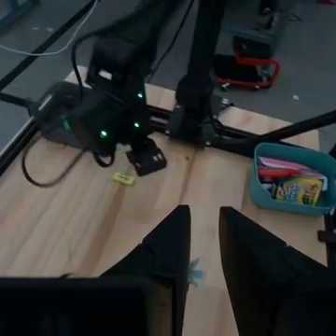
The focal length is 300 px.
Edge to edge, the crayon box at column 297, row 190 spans 58 mm.
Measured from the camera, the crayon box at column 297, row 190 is 666 mm away.
